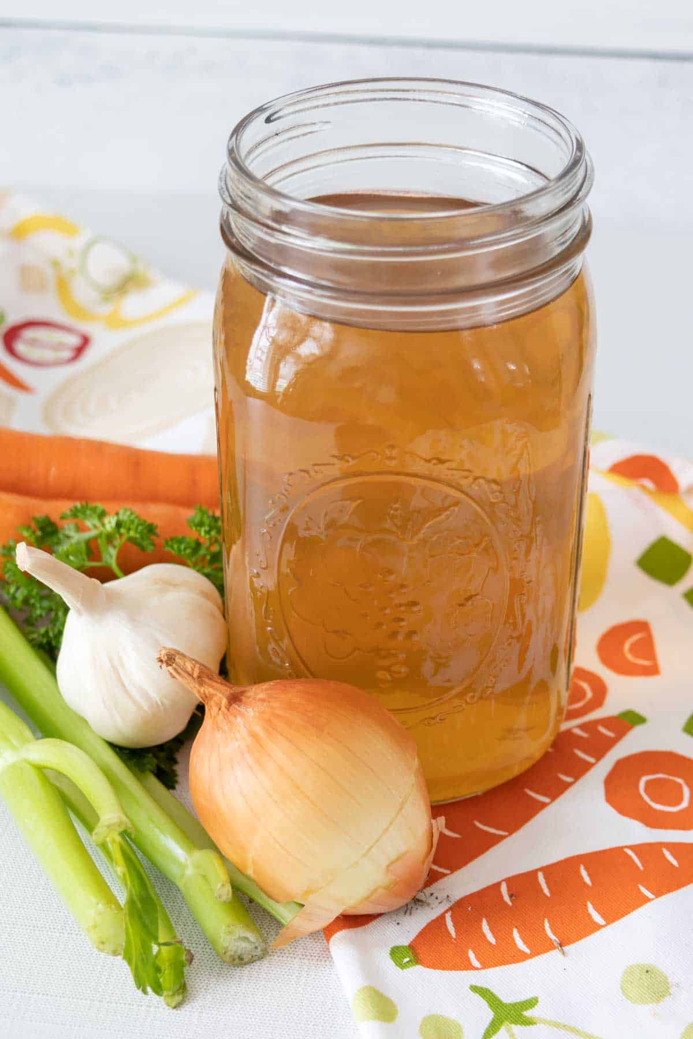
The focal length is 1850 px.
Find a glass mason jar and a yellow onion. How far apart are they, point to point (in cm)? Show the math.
Glass mason jar: pixel (408, 406), depth ≈ 44.4 cm
Yellow onion: pixel (309, 793), depth ≈ 44.5 cm
Difference in the image plane ≈ 9.6 cm
Depth difference = 44.5 − 44.4 = 0.1 cm
Total distance = √(difference in the image plane² + depth difference²) = √(9.6² + 0.1²) = 9.6 cm
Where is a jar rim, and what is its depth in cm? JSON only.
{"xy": [409, 236], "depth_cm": 43.1}
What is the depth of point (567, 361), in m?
0.458
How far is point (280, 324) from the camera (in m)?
0.450
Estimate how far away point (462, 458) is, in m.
0.455
